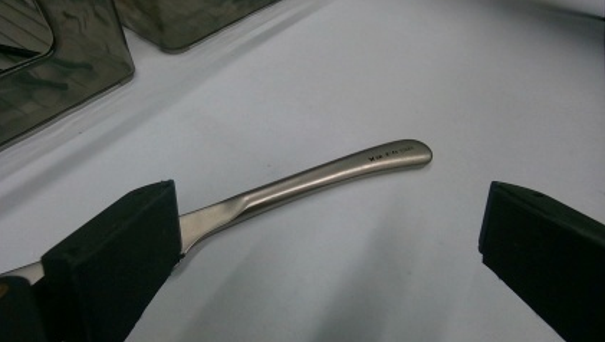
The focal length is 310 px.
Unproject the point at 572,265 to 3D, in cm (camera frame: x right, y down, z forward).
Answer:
(5.4, 1.9, 6.2)

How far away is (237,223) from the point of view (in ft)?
0.443

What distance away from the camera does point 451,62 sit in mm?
242

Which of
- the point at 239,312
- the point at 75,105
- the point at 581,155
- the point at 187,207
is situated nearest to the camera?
the point at 239,312

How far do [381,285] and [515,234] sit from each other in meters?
0.065

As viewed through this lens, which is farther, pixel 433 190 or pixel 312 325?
pixel 433 190

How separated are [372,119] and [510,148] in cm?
8.7

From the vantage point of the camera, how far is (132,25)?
20.0 cm

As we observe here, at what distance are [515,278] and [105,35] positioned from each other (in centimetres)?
19.3

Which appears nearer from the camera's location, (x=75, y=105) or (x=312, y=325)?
(x=312, y=325)

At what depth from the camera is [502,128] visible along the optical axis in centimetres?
20.1

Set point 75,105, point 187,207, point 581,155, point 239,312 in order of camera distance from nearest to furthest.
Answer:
point 239,312 < point 187,207 < point 75,105 < point 581,155

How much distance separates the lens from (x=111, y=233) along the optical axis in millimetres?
60

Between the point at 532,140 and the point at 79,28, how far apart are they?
0.260m

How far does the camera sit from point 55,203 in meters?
0.130

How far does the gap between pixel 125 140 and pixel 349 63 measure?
0.494 feet

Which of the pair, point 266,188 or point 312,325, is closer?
point 312,325

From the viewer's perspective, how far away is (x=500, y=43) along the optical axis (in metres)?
0.273

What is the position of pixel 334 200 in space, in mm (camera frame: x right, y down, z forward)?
(15, 14, 150)

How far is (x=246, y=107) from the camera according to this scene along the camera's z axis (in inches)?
7.05

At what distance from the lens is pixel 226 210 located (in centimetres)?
13.4

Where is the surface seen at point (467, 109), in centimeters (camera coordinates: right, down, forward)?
(11.1, -4.1, 20.8)

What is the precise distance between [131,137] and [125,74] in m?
0.045
